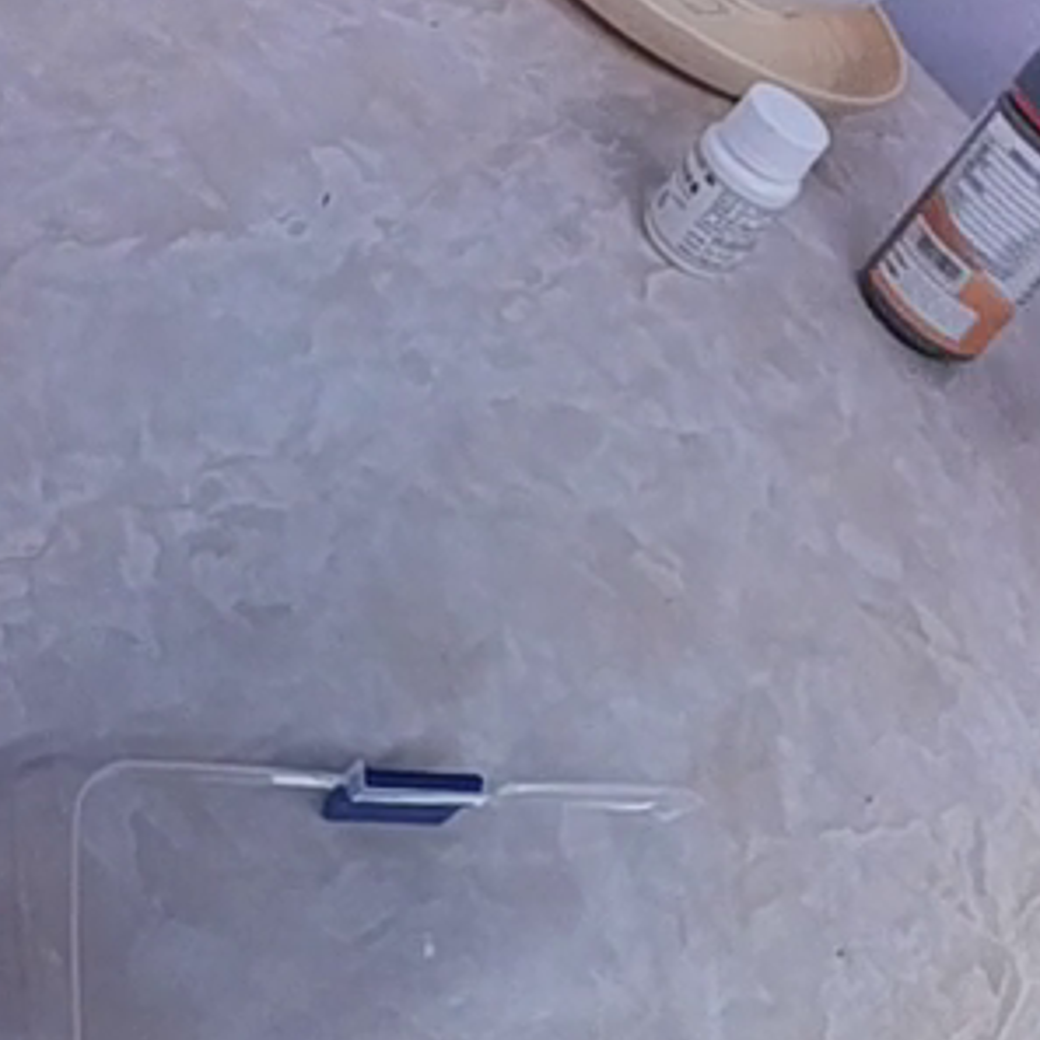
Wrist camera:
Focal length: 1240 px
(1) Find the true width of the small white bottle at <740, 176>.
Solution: The real width of the small white bottle at <740, 176> is roughly 3.2 centimetres.
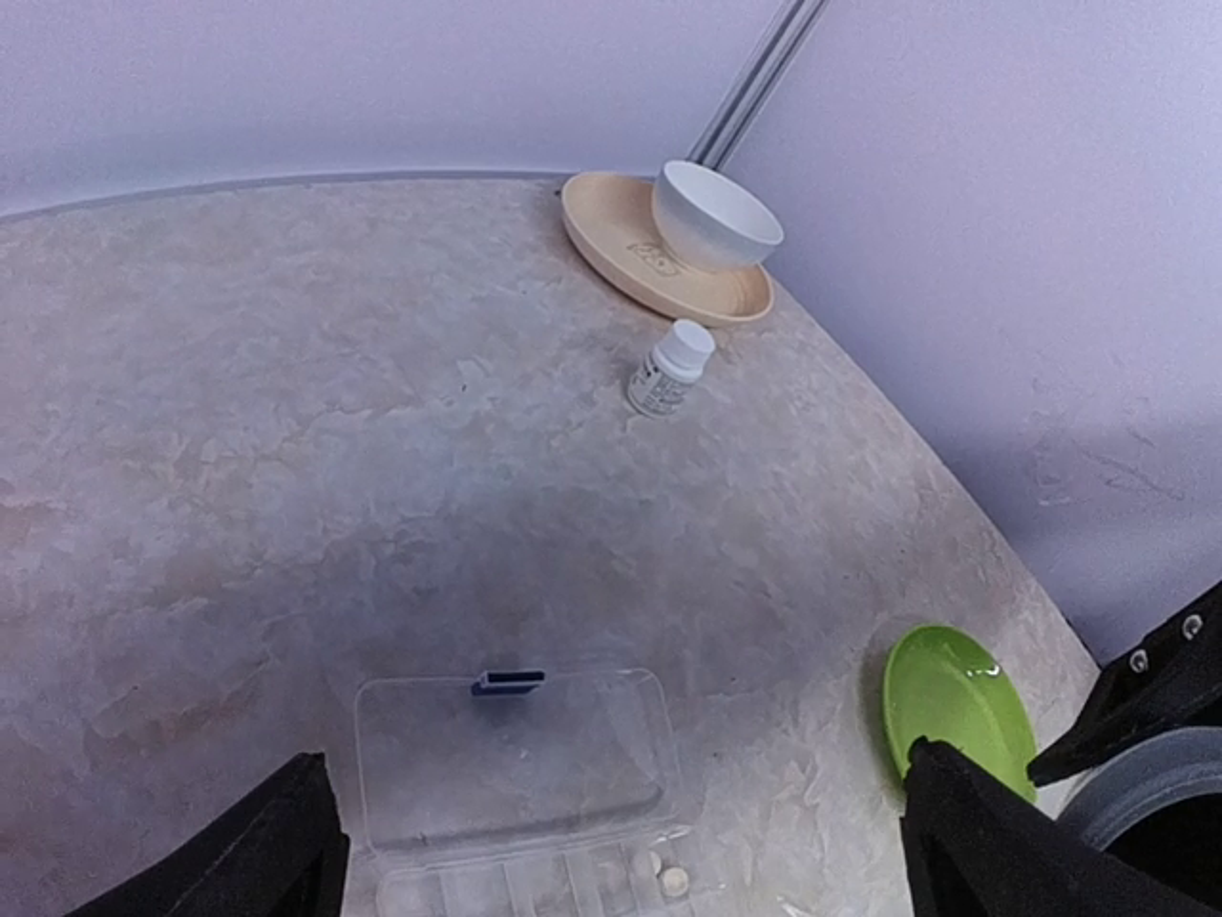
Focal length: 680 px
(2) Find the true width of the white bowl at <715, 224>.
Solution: The real width of the white bowl at <715, 224> is roughly 10.9 centimetres.
